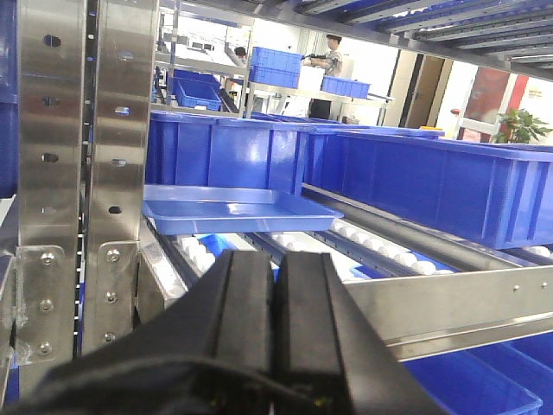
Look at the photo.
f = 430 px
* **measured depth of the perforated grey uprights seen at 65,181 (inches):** 15.2
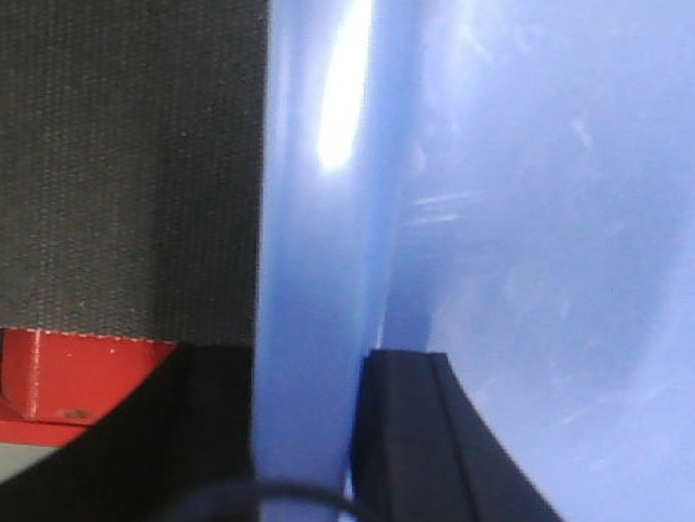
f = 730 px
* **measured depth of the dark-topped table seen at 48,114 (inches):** 7.5
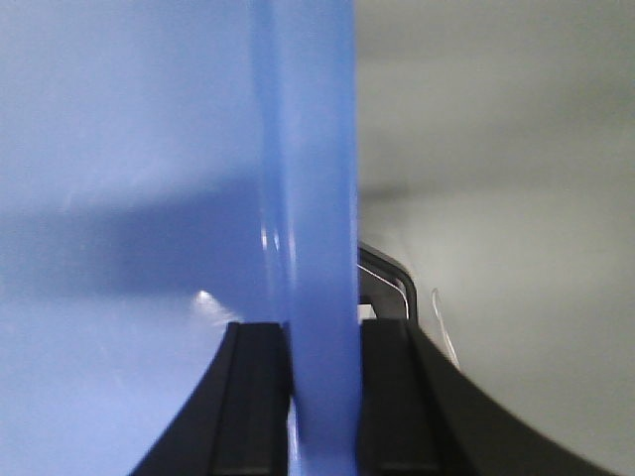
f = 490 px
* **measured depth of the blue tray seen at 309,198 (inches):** 3.8
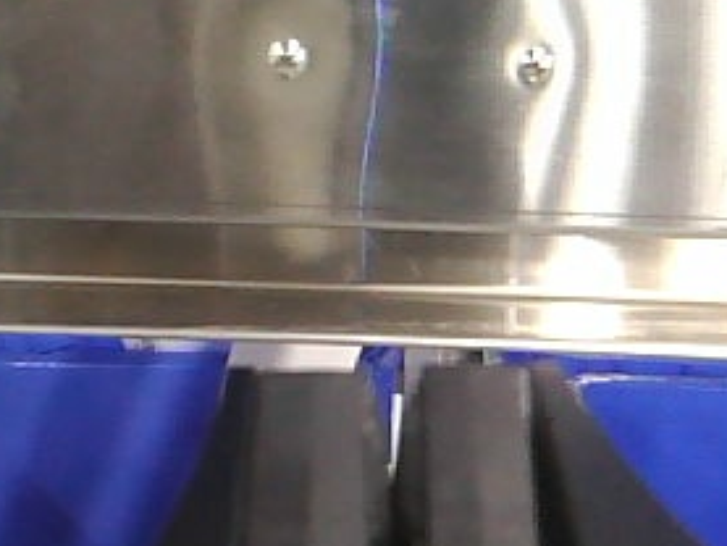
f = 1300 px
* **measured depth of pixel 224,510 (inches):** 3.7
